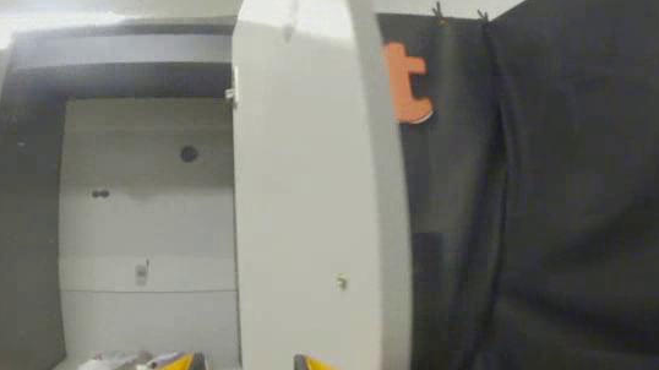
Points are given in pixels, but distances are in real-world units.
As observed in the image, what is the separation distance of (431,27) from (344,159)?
43.82 inches

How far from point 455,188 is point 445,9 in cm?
68.7

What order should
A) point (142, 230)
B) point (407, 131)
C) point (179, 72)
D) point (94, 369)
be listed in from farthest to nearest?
point (407, 131) > point (142, 230) > point (179, 72) > point (94, 369)

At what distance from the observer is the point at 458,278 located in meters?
0.942

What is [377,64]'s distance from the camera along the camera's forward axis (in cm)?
16.3

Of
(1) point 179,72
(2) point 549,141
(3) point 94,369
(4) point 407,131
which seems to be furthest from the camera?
(4) point 407,131

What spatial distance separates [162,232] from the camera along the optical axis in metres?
0.700

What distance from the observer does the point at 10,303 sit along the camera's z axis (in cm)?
39.0

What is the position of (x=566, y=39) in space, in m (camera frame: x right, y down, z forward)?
(0.603, -0.407, 0.806)

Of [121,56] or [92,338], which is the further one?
[92,338]

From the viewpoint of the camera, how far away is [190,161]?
750 millimetres

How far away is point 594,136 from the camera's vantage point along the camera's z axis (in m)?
0.738

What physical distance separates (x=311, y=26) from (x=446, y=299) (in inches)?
35.13

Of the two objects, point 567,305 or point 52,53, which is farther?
point 567,305

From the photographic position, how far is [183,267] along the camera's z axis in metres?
0.699

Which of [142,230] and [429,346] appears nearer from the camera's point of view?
[142,230]

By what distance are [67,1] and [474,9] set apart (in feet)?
6.415

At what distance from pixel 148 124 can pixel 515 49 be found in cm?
96.6

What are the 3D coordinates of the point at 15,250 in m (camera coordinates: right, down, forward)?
(-0.432, 0.103, 0.427)

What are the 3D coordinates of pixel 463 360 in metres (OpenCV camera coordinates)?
(0.372, 0.517, 0.924)

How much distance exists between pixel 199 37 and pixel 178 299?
20.78 inches

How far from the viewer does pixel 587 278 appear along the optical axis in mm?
703

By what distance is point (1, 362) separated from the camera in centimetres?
32.7
